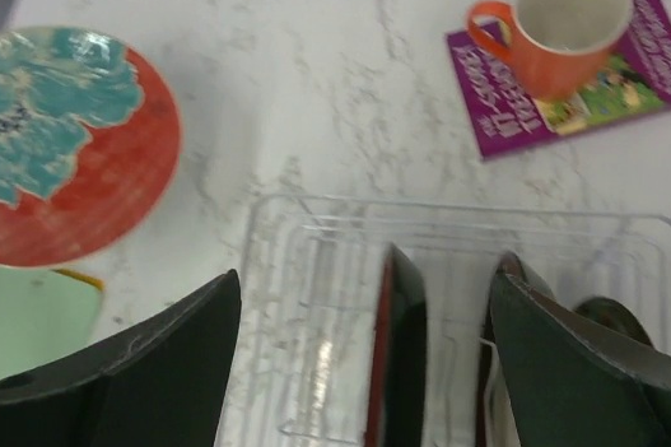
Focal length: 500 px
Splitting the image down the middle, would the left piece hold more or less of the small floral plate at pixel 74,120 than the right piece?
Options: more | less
more
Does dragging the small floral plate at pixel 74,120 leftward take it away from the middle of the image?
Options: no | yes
yes
